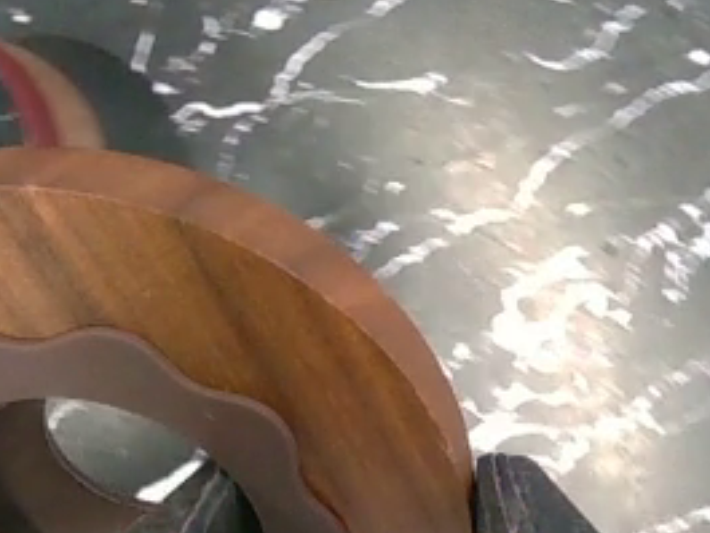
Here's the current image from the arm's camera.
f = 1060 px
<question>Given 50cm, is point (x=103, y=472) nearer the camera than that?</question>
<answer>Yes</answer>
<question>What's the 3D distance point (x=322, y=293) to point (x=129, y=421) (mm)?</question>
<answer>267mm</answer>
